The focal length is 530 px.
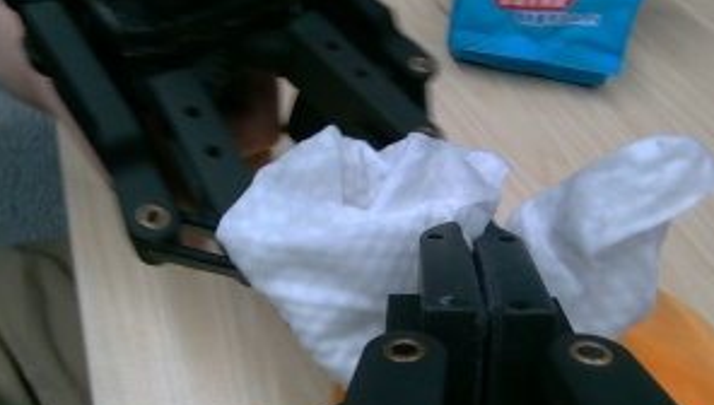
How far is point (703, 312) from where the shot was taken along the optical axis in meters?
0.23

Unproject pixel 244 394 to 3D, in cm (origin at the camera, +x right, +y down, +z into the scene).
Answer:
(-4.3, 7.5, 20.8)

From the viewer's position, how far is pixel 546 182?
11.35 inches

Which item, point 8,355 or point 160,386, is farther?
point 8,355

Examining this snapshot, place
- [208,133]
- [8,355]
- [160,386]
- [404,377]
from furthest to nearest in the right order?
[8,355] > [160,386] > [208,133] > [404,377]

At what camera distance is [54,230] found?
1092mm

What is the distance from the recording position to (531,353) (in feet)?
0.22

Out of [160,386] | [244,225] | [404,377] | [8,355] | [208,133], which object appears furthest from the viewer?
[8,355]

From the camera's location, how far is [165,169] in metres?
0.13

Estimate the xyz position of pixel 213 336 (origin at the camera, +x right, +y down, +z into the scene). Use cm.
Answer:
(-5.9, 5.6, 22.3)

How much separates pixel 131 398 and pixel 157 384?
10mm

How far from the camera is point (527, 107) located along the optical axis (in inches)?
12.95

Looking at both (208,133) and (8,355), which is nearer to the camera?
(208,133)

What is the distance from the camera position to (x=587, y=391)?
0.06 meters

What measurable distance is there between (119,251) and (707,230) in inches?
11.84

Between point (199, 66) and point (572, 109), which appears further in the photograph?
point (572, 109)

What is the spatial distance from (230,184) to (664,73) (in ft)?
1.17

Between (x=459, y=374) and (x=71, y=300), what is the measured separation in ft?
1.08

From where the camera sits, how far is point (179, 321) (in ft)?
0.75

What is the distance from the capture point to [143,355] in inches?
8.57

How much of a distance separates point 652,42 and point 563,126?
0.468 ft

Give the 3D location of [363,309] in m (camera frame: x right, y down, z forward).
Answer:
(0.001, 0.019, 0.094)

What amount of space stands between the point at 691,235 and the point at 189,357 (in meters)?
0.26
